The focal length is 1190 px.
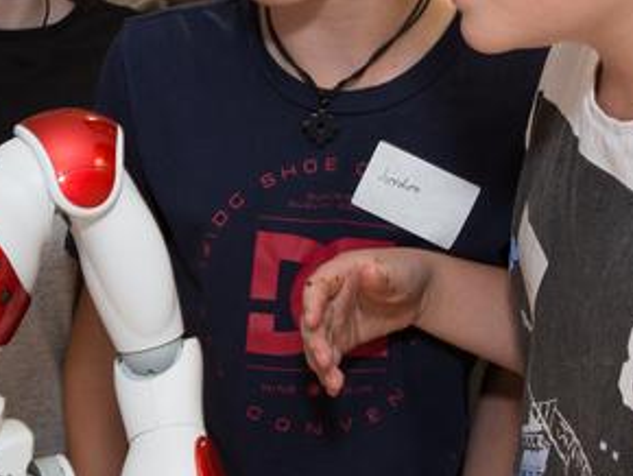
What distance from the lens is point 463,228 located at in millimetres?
1107

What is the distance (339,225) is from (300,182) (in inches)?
2.0

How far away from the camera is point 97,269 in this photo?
91cm

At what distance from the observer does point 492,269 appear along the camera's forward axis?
111 centimetres

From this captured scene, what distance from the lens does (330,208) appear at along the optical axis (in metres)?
1.07

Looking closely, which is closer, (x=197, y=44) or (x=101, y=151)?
(x=101, y=151)

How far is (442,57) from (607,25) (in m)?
0.26

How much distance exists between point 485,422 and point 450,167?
0.26m

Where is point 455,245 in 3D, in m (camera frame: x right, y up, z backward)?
(0.13, -0.01, -1.11)

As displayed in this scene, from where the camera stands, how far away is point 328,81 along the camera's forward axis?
1.10 meters

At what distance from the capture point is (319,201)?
107 cm

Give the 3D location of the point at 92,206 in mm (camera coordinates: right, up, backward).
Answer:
(-164, 23, -867)

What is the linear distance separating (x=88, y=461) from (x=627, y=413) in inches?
20.6

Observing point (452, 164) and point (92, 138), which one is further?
point (452, 164)

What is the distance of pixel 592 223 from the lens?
2.98ft

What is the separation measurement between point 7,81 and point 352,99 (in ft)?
1.22

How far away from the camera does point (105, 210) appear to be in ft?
2.89

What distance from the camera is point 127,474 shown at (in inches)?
36.5

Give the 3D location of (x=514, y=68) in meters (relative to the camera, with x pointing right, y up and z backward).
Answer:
(0.18, 0.16, -1.11)

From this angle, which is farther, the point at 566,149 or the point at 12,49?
the point at 12,49

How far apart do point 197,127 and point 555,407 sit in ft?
1.30
